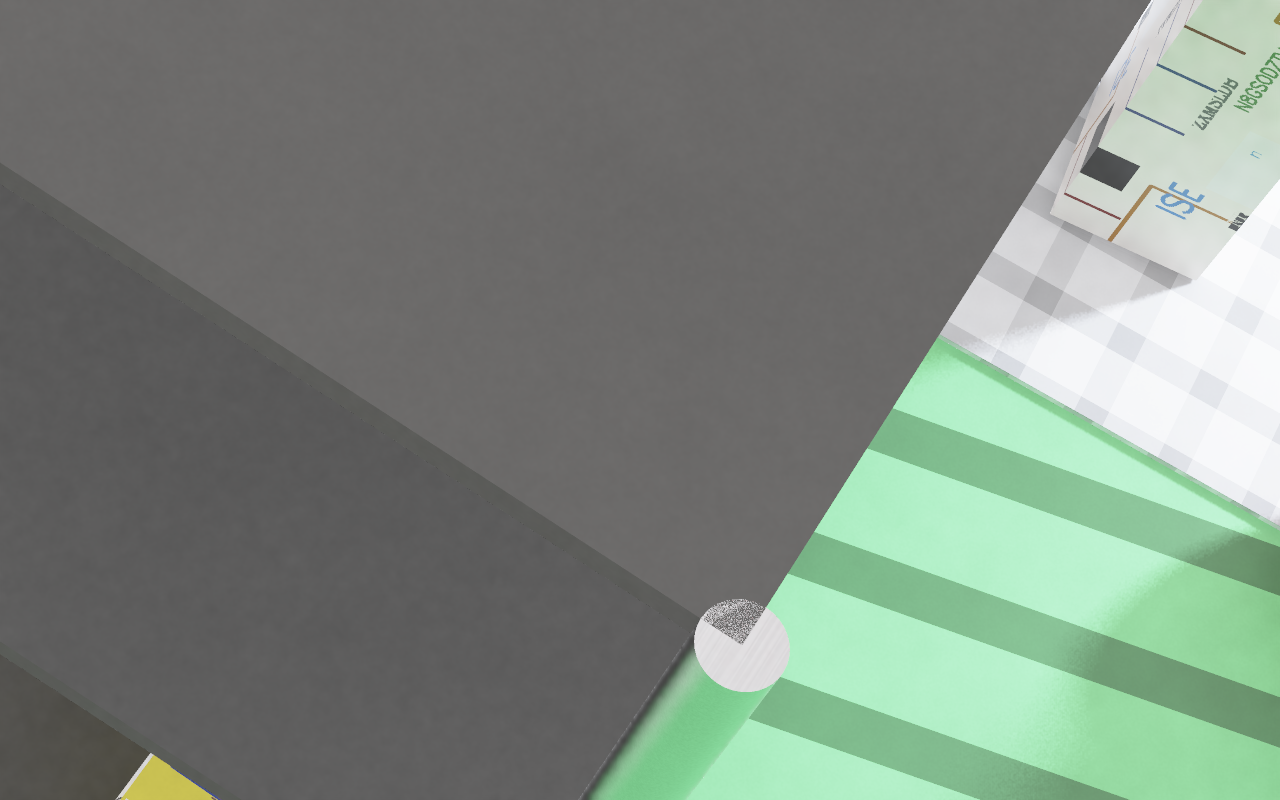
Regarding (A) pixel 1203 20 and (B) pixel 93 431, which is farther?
(A) pixel 1203 20

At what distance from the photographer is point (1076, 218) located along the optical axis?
105.2 cm

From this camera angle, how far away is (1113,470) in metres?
1.033

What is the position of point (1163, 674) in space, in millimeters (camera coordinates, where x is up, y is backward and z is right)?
(-70, -1013, 134)

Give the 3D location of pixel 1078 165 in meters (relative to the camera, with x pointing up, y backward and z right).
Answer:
(0.062, -1.041, 0.115)

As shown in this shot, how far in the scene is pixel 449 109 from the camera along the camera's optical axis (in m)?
0.496

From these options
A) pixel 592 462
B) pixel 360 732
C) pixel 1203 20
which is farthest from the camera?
pixel 1203 20

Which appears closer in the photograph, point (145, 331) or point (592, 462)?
point (592, 462)

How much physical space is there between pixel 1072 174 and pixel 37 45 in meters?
0.589

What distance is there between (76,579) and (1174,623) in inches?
17.93

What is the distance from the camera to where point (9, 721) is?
775 mm

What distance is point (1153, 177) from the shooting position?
1.022m

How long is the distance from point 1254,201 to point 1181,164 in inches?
0.84

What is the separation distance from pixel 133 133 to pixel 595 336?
6.2 cm

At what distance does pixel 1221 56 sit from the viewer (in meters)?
0.965

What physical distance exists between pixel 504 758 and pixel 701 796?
0.349 metres

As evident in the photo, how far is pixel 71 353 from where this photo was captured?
640 mm

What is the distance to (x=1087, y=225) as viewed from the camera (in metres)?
1.053

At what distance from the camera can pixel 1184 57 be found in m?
0.971

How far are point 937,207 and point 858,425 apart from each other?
0.108ft

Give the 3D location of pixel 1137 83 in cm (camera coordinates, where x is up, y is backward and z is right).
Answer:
(8.0, -99.8, 12.5)

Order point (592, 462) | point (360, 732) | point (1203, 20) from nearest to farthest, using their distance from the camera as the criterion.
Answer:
point (592, 462) < point (360, 732) < point (1203, 20)

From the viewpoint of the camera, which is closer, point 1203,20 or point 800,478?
point 800,478
